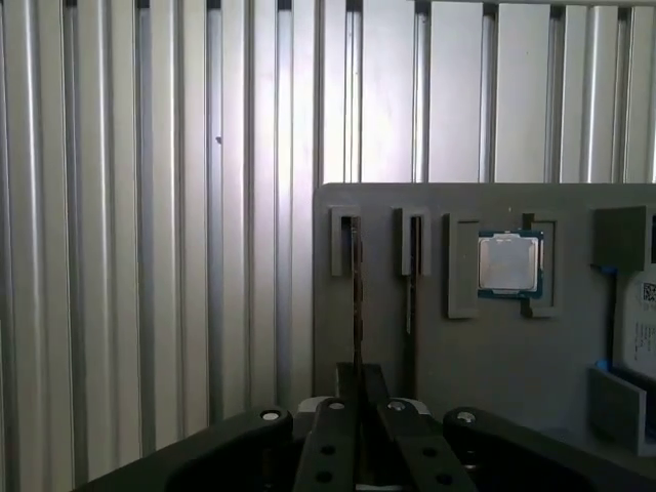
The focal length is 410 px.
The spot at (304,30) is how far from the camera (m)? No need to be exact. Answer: 0.23
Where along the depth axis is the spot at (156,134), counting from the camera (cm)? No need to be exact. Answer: 23
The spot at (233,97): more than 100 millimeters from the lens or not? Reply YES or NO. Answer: YES
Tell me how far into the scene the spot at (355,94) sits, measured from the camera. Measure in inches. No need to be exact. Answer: 9
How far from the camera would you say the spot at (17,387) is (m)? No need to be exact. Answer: 0.23
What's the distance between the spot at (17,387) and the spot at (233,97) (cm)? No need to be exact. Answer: 21
